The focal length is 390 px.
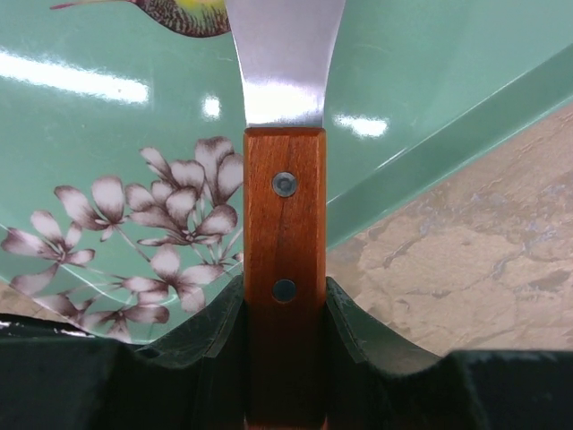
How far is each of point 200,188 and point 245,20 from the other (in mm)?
87

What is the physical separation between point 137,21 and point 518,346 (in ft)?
0.911

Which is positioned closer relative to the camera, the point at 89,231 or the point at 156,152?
the point at 156,152

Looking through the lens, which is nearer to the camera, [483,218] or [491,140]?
[491,140]

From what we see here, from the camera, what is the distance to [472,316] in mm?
231

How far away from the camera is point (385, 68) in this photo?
0.489 feet

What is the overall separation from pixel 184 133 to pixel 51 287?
0.106 meters

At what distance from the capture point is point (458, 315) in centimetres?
23.0

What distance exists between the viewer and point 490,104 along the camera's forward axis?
0.519 ft

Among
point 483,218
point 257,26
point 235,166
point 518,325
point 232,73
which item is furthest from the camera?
point 518,325

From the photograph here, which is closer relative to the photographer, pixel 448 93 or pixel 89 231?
pixel 448 93

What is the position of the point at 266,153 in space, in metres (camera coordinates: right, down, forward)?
(-0.005, -0.016, 0.101)

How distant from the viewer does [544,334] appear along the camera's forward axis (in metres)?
0.243

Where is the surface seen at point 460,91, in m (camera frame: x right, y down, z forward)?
(0.070, -0.049, 0.155)

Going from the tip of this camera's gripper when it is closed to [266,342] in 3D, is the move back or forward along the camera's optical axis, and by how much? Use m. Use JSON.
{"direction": "back", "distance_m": 0.042}

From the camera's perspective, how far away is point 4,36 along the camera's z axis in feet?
0.453

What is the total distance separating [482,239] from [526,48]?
0.093m

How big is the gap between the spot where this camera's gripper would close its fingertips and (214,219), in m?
0.056

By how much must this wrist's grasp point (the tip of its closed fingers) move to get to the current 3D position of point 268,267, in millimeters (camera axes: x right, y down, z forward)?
(-5, -14, -43)

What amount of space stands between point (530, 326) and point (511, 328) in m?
0.012

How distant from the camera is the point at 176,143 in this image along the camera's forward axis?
0.162 m

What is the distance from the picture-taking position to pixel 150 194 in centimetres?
17.5

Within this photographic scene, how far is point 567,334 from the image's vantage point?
0.243 metres

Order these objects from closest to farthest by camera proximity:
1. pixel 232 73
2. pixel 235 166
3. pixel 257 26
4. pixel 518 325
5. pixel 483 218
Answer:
pixel 257 26, pixel 232 73, pixel 235 166, pixel 483 218, pixel 518 325

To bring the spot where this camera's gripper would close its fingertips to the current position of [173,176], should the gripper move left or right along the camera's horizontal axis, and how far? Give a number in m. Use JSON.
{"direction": "left", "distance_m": 0.050}

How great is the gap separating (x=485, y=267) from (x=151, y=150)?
18.1 cm

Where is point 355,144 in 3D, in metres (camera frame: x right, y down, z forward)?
(0.029, -0.030, 0.166)
